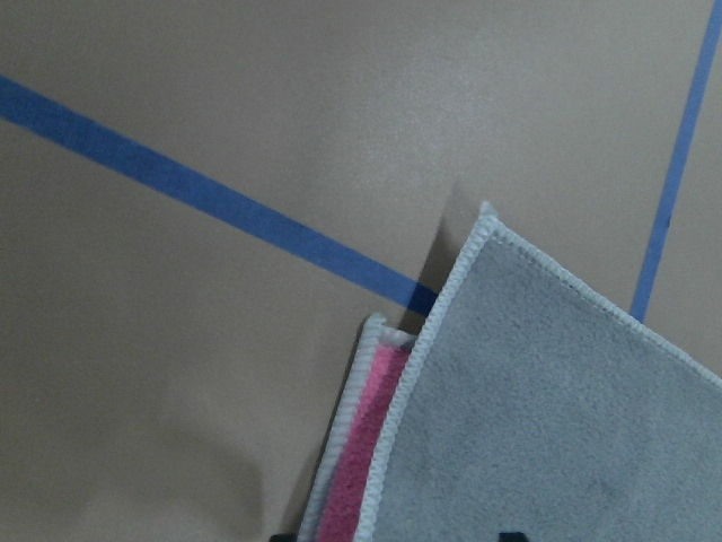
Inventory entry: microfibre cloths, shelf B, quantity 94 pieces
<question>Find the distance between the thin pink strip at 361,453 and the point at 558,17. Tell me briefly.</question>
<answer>About 18.7 cm.</answer>
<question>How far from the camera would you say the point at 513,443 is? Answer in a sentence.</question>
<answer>That's 20.1 cm.</answer>
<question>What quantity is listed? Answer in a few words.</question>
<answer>94 pieces</answer>
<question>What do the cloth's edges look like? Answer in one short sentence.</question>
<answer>They have a pale, ridged stitched border.</answer>
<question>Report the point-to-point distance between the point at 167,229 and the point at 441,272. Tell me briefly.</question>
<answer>9.5 cm or so.</answer>
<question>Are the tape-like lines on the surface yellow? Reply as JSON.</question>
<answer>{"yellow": false, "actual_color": "blue"}</answer>
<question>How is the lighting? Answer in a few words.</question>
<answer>Dim, with soft shadows</answer>
